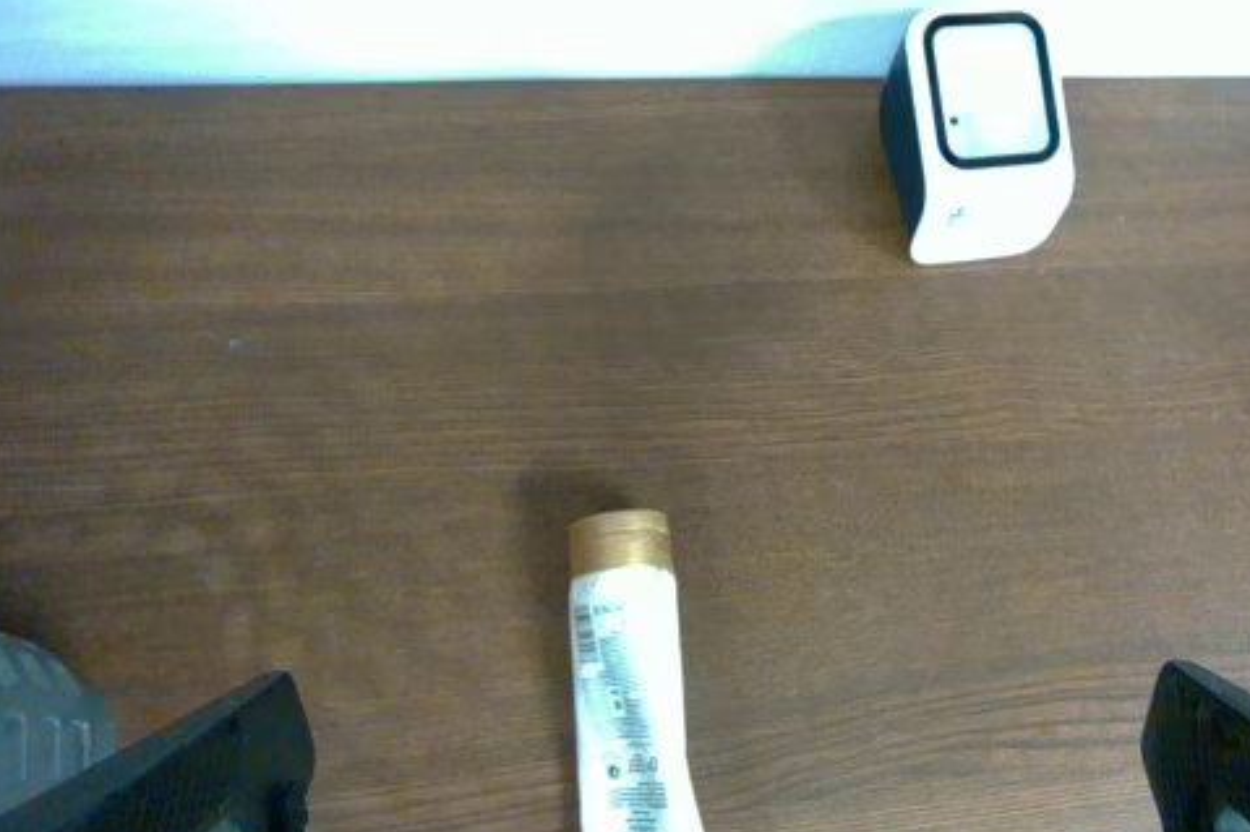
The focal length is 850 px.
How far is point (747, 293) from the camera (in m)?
0.486
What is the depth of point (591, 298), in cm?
47.3
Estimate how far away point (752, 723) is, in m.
0.406
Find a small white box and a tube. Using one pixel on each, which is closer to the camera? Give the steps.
Small white box: pixel (977, 139), depth ≈ 45.8 cm
Tube: pixel (640, 817), depth ≈ 34.8 cm
Comparison: 34.8 < 45.8
Closer to the camera: tube
